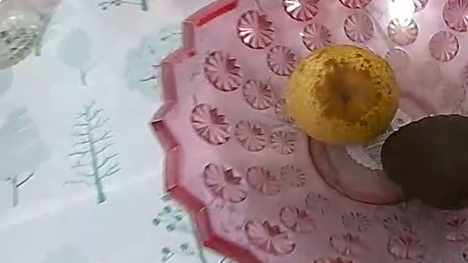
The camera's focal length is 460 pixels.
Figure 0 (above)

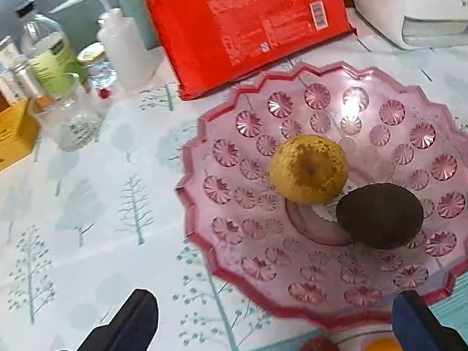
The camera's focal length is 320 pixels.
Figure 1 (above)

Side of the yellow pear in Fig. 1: right.
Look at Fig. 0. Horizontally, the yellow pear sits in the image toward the right.
